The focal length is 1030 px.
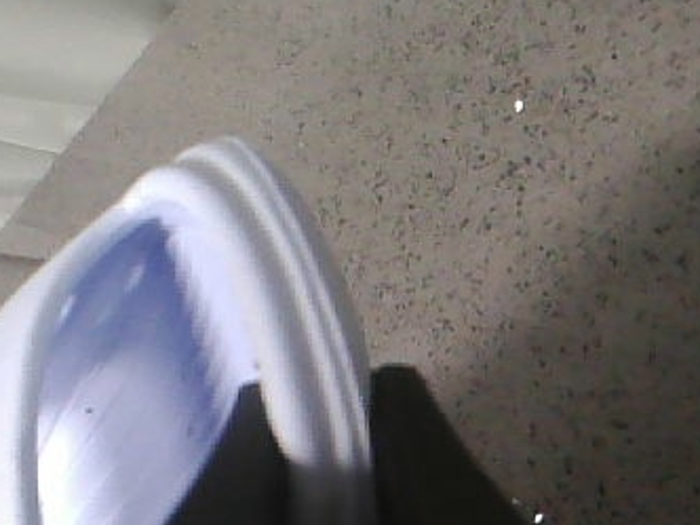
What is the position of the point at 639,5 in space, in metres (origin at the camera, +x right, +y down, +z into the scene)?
(0.090, -0.080, 0.317)

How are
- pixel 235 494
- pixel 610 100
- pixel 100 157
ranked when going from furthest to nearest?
pixel 100 157, pixel 610 100, pixel 235 494

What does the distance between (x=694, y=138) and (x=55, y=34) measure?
0.491 m

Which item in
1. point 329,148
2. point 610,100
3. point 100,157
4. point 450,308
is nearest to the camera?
point 610,100

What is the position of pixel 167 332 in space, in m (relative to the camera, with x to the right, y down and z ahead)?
(-0.032, 0.012, 0.182)

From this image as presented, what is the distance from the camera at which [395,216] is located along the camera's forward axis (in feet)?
1.351

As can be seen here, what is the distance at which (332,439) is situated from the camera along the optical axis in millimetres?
98

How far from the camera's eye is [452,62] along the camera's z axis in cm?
39.5

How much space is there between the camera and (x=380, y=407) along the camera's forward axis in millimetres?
105

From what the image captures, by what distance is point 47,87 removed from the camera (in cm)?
71.3

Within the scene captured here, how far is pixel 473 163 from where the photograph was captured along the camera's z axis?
37.5 cm

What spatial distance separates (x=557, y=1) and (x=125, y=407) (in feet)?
0.744

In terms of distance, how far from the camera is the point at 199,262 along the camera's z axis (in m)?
0.166

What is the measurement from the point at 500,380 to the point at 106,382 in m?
0.185

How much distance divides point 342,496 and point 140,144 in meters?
0.598

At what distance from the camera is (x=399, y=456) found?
9.4cm

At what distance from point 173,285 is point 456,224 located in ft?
0.704

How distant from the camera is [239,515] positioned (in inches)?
3.36

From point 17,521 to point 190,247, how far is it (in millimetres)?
48

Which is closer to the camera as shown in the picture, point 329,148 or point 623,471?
point 623,471

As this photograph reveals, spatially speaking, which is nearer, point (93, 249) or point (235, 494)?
point (235, 494)

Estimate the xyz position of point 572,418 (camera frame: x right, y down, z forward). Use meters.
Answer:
(0.067, 0.046, 0.317)

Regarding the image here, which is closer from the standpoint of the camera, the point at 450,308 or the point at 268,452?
the point at 268,452
